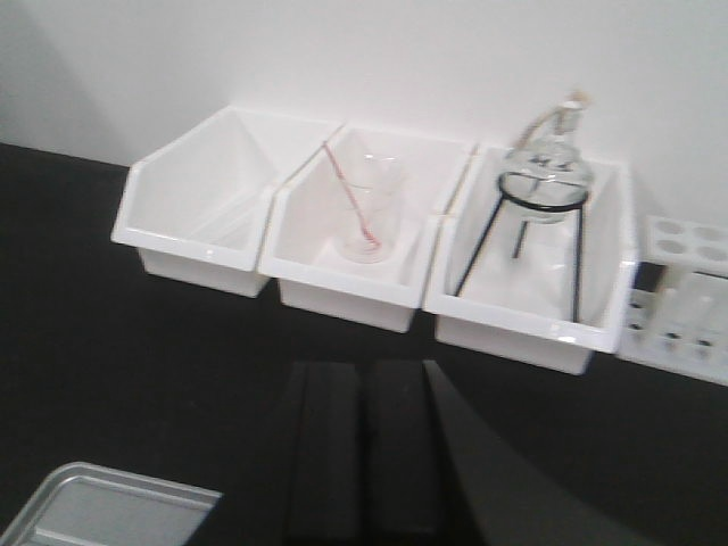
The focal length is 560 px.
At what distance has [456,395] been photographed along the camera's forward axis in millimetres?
99

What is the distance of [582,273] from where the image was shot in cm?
54.9

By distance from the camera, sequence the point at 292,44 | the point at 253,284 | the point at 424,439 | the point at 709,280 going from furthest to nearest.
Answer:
1. the point at 292,44
2. the point at 253,284
3. the point at 709,280
4. the point at 424,439

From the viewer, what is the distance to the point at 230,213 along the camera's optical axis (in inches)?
27.25

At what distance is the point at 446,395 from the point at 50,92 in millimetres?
863

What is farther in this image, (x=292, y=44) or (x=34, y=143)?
(x=34, y=143)

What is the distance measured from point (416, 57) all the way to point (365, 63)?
59 millimetres

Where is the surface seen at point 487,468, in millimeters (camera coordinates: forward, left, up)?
(76, -17, -29)

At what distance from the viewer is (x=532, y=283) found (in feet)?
1.968

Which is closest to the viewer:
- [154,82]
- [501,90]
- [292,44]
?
[501,90]

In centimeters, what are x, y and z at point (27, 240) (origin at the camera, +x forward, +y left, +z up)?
(64.7, 38.6, 1.5)

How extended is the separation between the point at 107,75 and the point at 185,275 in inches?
13.48

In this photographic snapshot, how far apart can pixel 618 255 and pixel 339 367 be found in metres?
0.422

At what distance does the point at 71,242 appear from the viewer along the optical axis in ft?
2.123

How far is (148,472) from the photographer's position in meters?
0.401

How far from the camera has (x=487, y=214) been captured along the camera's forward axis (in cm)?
58.2

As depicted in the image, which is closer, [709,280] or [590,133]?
[709,280]

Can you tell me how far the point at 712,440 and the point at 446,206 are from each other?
283mm

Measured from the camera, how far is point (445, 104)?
0.620 meters

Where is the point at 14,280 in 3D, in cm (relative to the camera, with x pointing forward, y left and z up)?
(58.4, 36.3, -2.8)

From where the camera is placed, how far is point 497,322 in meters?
0.461

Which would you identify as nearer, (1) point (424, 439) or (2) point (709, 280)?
(1) point (424, 439)

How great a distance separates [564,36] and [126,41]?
1.704 ft
